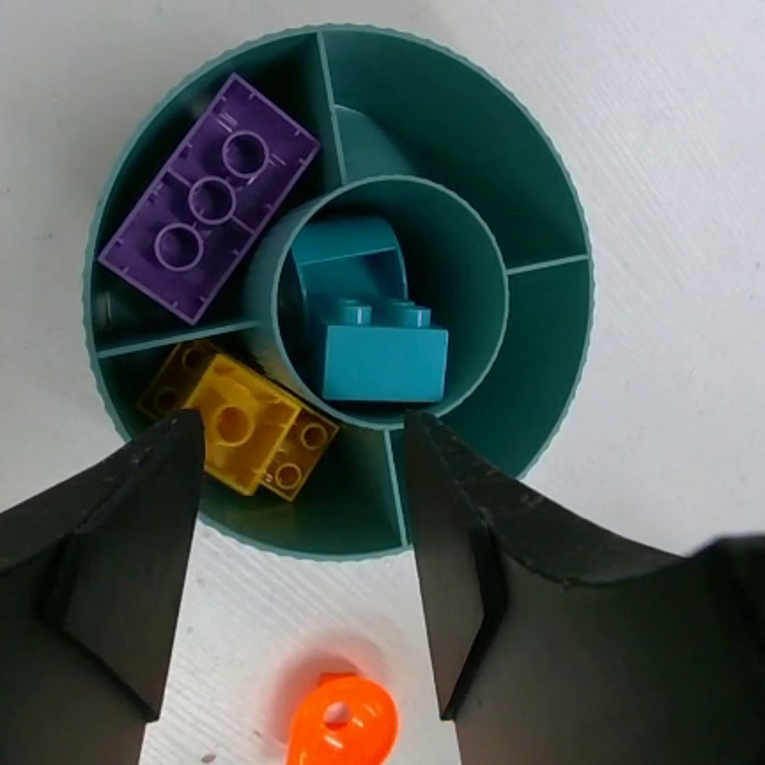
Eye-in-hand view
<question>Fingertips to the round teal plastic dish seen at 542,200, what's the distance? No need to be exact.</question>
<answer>12 centimetres.</answer>
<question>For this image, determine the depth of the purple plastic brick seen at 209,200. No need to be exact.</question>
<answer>20 centimetres.</answer>
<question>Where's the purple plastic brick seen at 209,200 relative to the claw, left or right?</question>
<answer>Left.</answer>
